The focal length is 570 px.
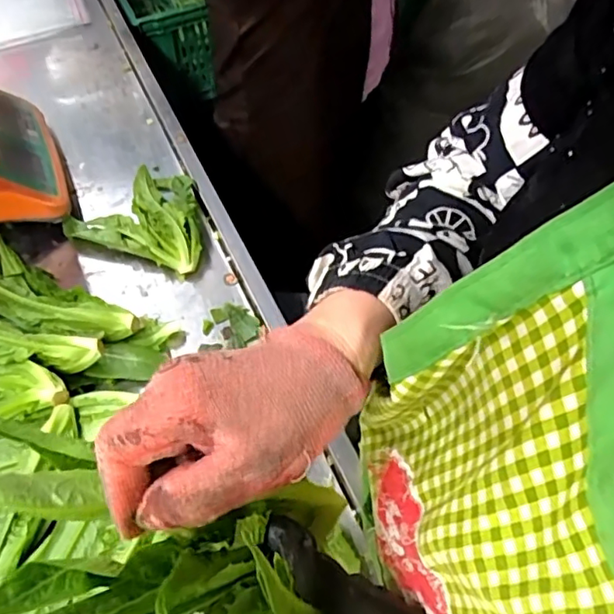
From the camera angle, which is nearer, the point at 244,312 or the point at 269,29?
the point at 244,312

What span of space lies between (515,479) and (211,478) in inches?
4.61

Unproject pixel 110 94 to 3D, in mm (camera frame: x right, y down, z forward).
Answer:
(-290, -312, 799)

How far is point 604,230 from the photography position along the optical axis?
0.196 meters

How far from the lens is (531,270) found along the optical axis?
21.1 centimetres

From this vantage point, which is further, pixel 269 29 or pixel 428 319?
pixel 269 29

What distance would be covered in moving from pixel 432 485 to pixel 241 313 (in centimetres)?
33.7

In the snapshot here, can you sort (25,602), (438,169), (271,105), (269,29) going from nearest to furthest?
1. (25,602)
2. (438,169)
3. (269,29)
4. (271,105)

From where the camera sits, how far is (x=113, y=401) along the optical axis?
0.490 metres

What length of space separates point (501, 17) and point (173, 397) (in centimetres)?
110.9

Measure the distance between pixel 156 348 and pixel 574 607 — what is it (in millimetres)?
438

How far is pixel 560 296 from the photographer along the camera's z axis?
0.695 feet

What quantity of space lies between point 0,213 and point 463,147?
48.7 cm

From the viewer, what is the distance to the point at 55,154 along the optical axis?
0.683 meters

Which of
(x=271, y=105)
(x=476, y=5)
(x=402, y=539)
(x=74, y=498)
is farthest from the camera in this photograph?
(x=476, y=5)

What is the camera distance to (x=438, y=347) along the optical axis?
0.242 m

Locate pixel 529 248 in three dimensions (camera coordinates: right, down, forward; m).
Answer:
(0.078, -0.021, 0.210)

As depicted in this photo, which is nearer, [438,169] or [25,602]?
[25,602]

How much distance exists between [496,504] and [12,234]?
61.3 centimetres

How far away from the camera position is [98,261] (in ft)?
2.069

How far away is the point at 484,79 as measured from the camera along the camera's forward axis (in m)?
1.282

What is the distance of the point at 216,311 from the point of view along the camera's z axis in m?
0.581

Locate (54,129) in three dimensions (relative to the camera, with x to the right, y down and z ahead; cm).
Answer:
(-34.7, -24.3, 74.0)
